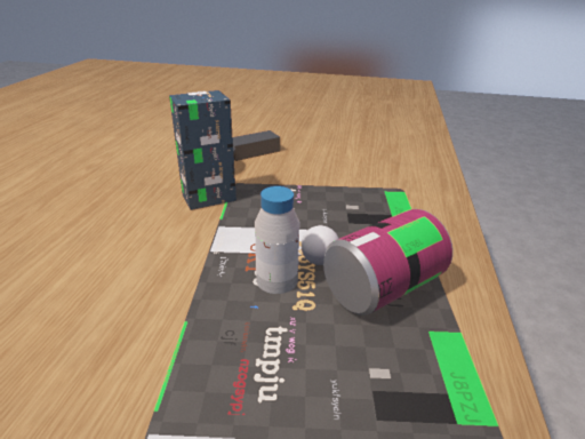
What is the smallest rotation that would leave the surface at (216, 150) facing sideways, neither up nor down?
0°
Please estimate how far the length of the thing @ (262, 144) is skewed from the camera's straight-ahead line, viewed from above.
58°
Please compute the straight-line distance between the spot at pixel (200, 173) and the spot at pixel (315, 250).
20 centimetres
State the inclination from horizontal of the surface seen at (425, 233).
31°
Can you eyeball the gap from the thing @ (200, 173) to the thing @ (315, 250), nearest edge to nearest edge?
15 centimetres
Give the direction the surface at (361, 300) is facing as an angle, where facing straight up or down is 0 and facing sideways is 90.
90°
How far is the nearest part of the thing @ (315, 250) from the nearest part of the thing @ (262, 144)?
27 centimetres
